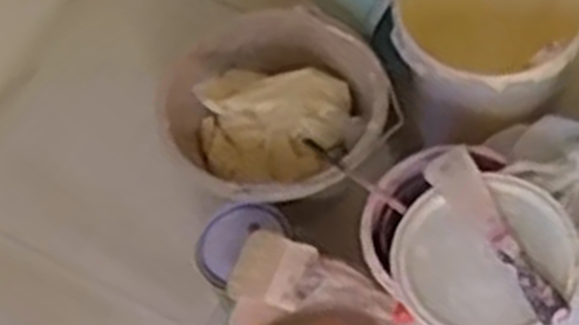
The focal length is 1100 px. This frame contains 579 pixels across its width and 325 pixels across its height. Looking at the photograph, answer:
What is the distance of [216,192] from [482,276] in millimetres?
307

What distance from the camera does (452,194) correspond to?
103.9 cm

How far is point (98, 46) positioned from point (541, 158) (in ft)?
2.089

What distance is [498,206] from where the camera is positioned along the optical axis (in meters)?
1.034

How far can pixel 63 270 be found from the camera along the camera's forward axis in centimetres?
124.9

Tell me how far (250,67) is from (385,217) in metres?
0.306

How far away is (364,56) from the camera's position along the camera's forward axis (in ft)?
3.939

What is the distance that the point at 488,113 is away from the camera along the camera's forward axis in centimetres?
116.7

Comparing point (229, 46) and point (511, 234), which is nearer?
point (511, 234)

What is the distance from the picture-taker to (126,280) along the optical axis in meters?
1.258

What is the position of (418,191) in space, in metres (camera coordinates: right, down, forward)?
(0.123, 0.027, 1.047)

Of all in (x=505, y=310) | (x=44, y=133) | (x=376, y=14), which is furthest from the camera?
(x=44, y=133)

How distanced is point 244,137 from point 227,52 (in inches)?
4.09

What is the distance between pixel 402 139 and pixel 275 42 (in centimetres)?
18.1

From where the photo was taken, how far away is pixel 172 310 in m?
1.237

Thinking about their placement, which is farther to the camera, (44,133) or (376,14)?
(44,133)

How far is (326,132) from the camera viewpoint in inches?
47.66

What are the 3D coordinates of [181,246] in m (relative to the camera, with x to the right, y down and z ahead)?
(-0.124, 0.098, 1.291)

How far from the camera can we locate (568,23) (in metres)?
1.174

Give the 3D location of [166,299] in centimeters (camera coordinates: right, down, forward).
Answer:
(-13.7, 15.5, 124.6)

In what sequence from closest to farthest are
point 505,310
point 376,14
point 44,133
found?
point 505,310, point 376,14, point 44,133

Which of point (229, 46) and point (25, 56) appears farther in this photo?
point (25, 56)

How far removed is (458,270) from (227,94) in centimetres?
30.0
